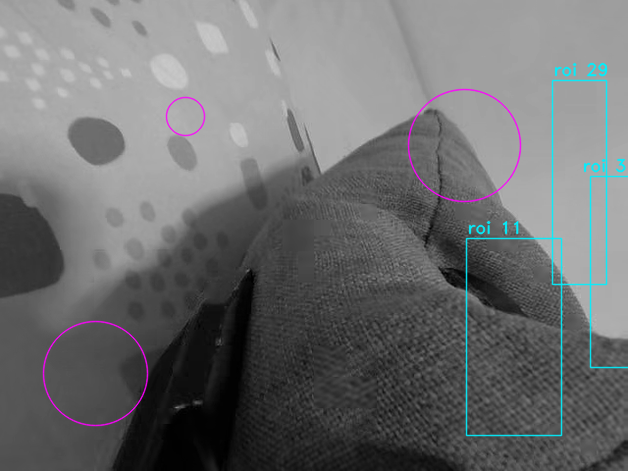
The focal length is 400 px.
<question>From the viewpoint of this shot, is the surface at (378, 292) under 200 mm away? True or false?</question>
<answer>True</answer>
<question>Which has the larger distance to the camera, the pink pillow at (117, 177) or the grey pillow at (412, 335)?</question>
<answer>The pink pillow.</answer>
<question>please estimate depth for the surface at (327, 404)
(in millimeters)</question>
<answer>It's roughly 58 mm from the lens.</answer>
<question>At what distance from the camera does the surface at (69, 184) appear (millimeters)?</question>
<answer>127 mm, roughly.</answer>
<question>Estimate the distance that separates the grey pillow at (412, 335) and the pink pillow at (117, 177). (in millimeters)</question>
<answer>122 mm</answer>
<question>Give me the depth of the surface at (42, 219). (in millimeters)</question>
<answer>Depth: 119 mm.</answer>
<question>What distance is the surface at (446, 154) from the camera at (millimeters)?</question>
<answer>Its depth is about 152 mm.</answer>
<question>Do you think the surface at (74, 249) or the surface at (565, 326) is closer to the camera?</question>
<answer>The surface at (565, 326), I think.</answer>
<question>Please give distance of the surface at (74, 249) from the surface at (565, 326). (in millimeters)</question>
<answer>Around 138 mm, point to point.</answer>
